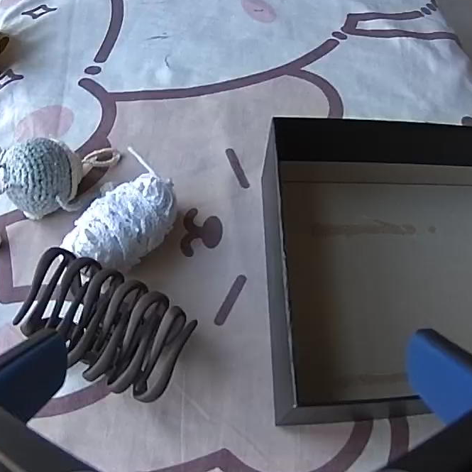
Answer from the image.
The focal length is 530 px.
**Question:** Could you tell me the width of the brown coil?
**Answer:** Around 53 millimetres

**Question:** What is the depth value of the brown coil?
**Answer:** Around 280 millimetres

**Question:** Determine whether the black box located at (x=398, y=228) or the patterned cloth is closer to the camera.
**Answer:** The black box

